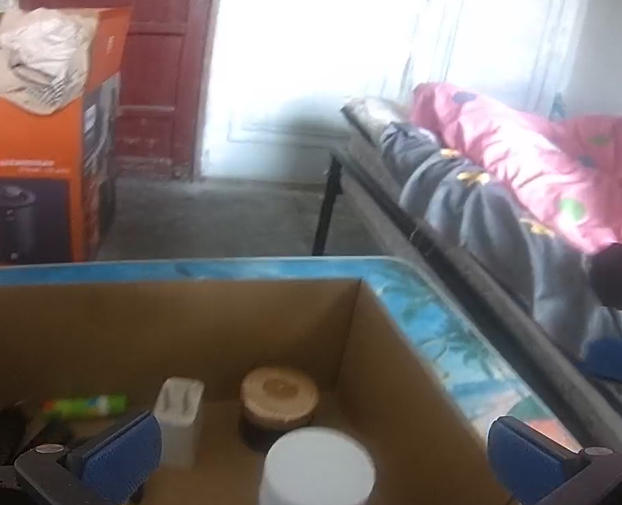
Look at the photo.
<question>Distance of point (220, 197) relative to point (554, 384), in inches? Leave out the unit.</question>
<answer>63.8</answer>
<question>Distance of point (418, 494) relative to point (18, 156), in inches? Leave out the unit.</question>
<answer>47.5</answer>
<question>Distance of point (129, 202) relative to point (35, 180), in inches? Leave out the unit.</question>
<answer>25.7</answer>
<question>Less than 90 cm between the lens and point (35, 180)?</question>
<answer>no</answer>
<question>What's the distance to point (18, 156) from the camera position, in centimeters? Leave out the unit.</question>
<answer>110.5</answer>
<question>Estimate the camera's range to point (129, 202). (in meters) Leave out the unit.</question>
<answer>1.793</answer>
